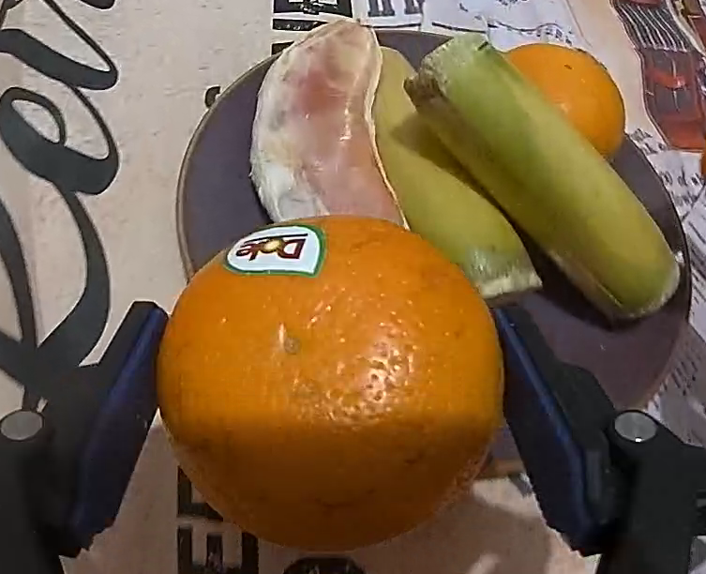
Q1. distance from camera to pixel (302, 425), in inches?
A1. 3.5 inches

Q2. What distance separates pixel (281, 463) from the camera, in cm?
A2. 9.0 centimeters

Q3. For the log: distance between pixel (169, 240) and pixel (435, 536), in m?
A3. 0.129 meters

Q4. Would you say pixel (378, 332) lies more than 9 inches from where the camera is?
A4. No

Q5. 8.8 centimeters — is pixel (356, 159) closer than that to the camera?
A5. No

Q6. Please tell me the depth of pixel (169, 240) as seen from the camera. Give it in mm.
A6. 191 millimeters

